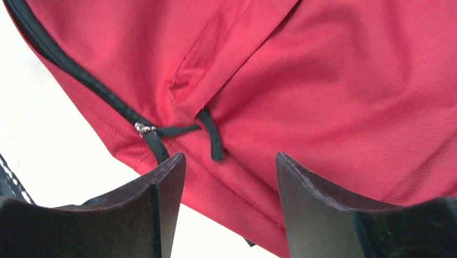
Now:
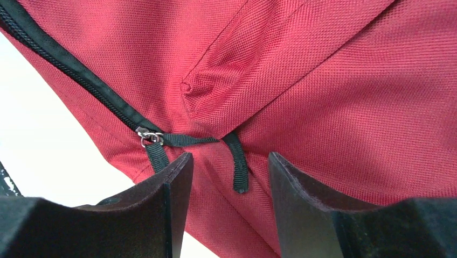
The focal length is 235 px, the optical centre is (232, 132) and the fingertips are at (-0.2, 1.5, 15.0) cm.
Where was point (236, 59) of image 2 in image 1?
[202, 61]
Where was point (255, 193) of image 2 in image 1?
[229, 160]
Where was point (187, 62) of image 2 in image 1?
[171, 68]
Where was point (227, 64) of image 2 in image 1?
[196, 66]
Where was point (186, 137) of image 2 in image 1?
[174, 128]
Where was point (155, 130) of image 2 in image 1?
[150, 125]
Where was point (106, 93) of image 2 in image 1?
[111, 98]
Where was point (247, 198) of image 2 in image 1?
[224, 166]
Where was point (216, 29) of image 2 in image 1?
[190, 42]
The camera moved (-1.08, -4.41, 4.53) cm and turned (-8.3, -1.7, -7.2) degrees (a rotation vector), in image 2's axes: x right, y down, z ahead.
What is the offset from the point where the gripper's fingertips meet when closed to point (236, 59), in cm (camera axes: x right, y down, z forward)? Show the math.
Same point in image 1: (202, 61)
Lens distortion: small
Corrected for the turn = (202, 61) rotated by (8.3, 1.7, 7.2) degrees = (219, 19)
Parallax in y = 19 - 59 = -40 px
Pixels from centre = 19 - 132 = -113 px
Depth = (focal length · move down - pixels from centre · move ahead) / parallax = (235 · (-4.41) - (-113) · 4.53) / (-40) = (-1036.35 - (-511.89)) / (-40) = -524.46 / (-40) = 13.1 cm
Right of the camera = (x - centre x) · depth / focal length = (236 - 232) · 13.1 / 235 = 0.2 cm
Down from the camera = (y - centre y) · depth / focal length = (59 - 132) · 13.1 / 235 = -4.1 cm
Offset = (right, down, depth) - fingertips = (0.2, -4.1, 13.1) - (-0.2, 1.5, 15.0) = (0.4, -5.6, -1.9) cm
Is that point where the fingertips would close? no
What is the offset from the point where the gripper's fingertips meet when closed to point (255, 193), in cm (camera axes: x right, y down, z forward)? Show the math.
Same point in image 1: (229, 160)
Lens distortion: small
Corrected for the turn = (229, 160) rotated by (8.3, 1.7, 7.2) degrees = (235, 126)
Parallax in y = 126 - 193 = -67 px
Pixels from centre = 126 - 132 = -6 px
Depth = (focal length · move down - pixels from centre · move ahead) / parallax = (235 · (-4.41) - (-6) · 4.53) / (-67) = (-1036.35 - (-27.18)) / (-67) = -1009.17 / (-67) = 15.1 cm
Right of the camera = (x - centre x) · depth / focal length = (255 - 232) · 15.1 / 235 = 1.5 cm
Down from the camera = (y - centre y) · depth / focal length = (193 - 132) · 15.1 / 235 = 3.9 cm
Offset = (right, down, depth) - fingertips = (1.5, 3.9, 15.1) - (-0.2, 1.5, 15.0) = (1.7, 2.4, 0.1) cm
Is that point where the fingertips would close? maybe
